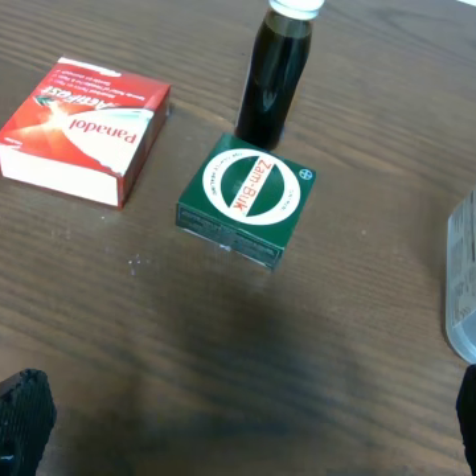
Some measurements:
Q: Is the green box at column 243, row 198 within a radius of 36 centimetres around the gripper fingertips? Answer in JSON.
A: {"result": true}
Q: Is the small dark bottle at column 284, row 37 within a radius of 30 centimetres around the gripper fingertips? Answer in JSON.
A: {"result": true}
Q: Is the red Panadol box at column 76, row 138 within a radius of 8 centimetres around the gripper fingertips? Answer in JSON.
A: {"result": false}
